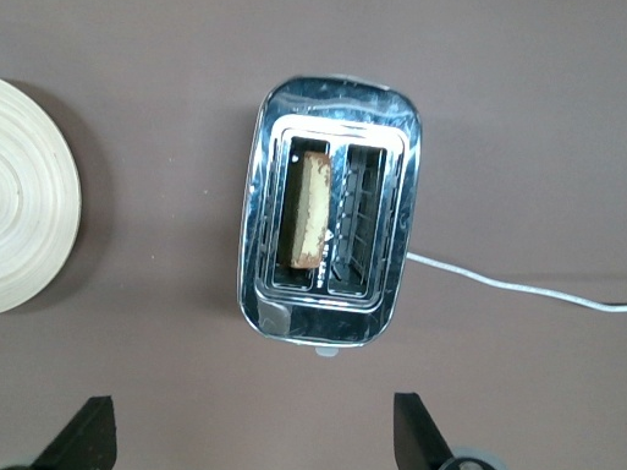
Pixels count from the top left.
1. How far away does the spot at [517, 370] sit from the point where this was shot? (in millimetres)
662 mm
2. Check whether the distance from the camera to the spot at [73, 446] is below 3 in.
No
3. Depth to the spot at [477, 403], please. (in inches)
26.2 in
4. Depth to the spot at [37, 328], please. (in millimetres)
611 mm
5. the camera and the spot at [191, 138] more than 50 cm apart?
Yes
